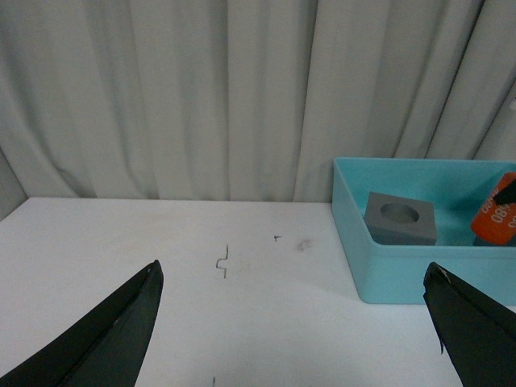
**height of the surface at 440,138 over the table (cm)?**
13.7

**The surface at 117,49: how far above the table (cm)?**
26.7

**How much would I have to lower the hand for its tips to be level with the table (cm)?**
25.8

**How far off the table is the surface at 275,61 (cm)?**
25.3

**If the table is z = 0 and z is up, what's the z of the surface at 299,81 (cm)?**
22.4

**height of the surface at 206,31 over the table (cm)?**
29.1

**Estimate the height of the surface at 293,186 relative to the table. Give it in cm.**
3.5

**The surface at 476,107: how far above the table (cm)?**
19.0

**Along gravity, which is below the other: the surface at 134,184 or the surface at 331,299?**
surface at 331,299

